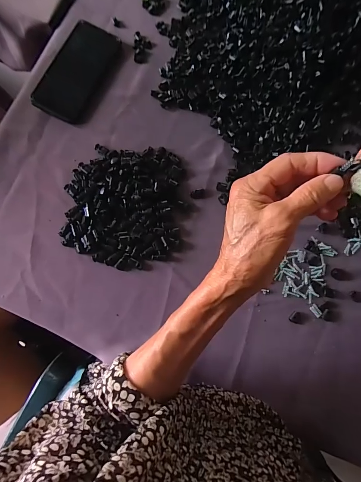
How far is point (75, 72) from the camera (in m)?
0.434
